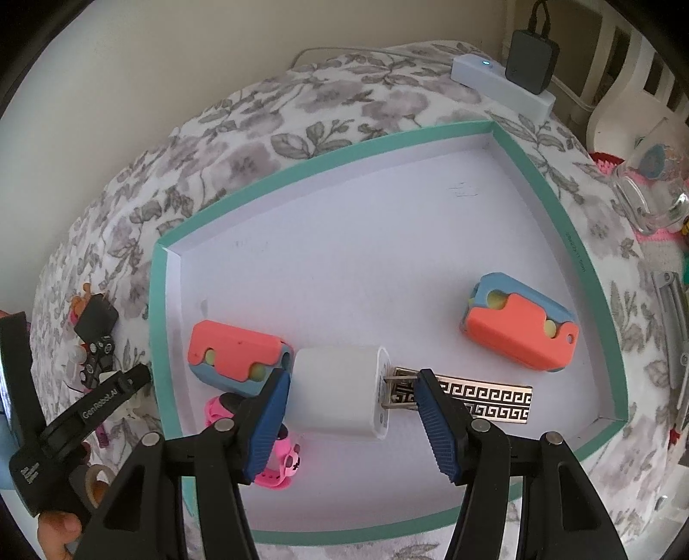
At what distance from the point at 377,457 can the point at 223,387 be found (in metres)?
0.101

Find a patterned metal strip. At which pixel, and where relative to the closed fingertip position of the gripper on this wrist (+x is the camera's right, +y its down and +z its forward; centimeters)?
(487, 401), offset (6.8, 1.3, -1.5)

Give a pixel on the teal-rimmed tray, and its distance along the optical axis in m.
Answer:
[302,168], 0.162 m

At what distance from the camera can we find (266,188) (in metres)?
0.170

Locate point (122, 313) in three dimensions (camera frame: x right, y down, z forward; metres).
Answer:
(-0.243, 0.010, 0.208)

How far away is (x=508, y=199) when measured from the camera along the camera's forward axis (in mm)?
155

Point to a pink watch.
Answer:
(276, 465)

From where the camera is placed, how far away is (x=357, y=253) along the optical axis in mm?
165

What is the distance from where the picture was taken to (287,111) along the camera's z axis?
0.738ft

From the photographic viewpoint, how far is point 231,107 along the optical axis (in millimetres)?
257

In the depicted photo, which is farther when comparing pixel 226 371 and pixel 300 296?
pixel 300 296

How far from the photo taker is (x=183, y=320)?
183mm

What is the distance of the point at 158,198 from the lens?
22.6 centimetres

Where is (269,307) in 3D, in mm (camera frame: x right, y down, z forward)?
(-52, 3, 168)

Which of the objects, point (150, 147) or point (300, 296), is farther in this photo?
point (150, 147)

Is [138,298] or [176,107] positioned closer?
[138,298]

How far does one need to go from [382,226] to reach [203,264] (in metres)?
0.142

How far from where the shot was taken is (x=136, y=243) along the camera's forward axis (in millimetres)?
228

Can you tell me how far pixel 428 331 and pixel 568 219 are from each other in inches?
4.62

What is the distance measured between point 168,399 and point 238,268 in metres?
0.110

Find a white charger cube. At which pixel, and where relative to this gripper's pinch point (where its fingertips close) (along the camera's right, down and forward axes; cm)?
(336,388), offset (-0.6, -0.1, -2.2)
